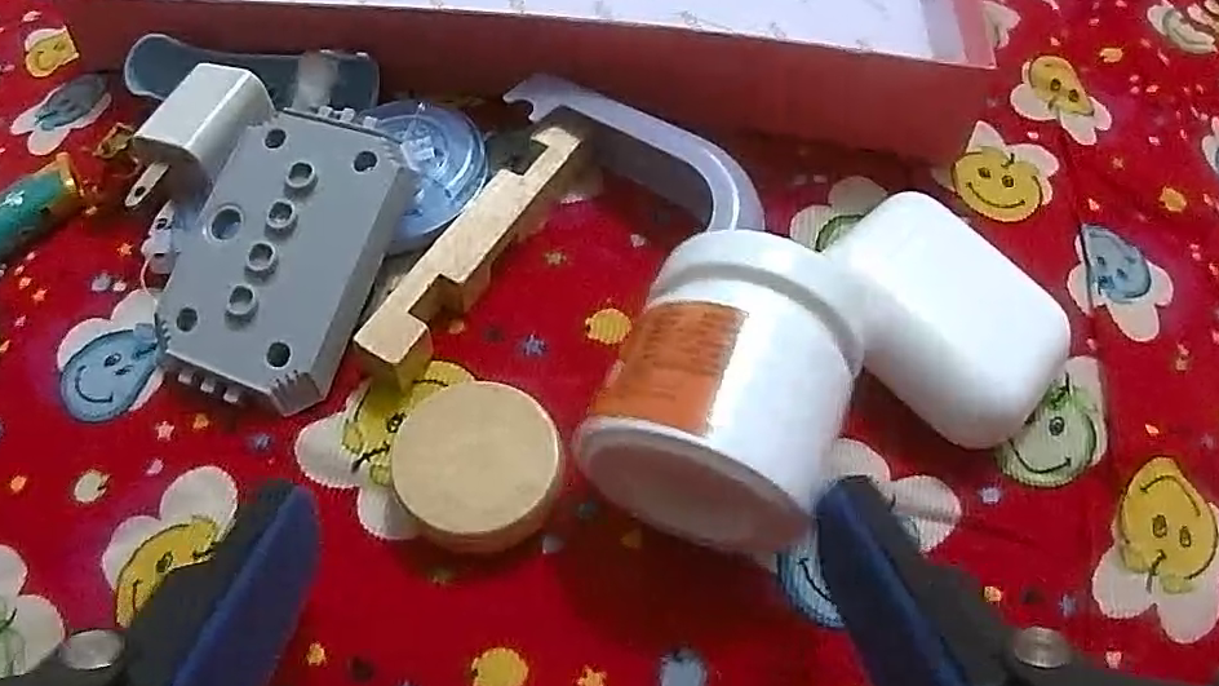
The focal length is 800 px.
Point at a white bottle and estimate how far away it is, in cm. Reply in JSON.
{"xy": [727, 389], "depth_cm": 11.2}
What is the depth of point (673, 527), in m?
0.13
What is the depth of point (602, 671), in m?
0.12
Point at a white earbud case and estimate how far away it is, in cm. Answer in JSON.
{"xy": [954, 319], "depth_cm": 14.3}
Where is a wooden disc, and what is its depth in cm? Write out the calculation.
Location: (475, 467)
Endpoints: (438, 546), (517, 387)
Span in pixels = √((517 - 438)² + (546 - 387)²) = 178 px
Real span ≈ 3.2 cm
Depth = focal length × real span / span in pixels = 800 × 3.2 / 178 = 14.4 cm
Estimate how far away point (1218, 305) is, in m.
0.16
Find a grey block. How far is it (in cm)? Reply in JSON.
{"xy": [276, 274], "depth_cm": 15.6}
